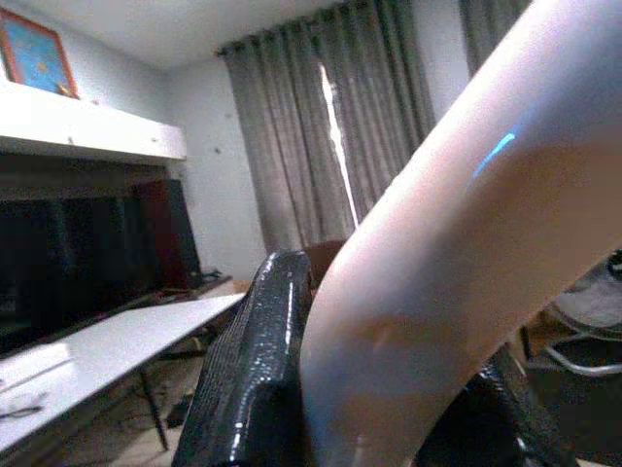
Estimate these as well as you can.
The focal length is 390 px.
The distance between the camera and point (292, 386) comes out to 5.6 centimetres.
Comparing point (592, 302) and point (297, 263), the more distant object is point (592, 302).
A straight line from point (592, 302) to point (385, 202) would be 111.5 centimetres long.
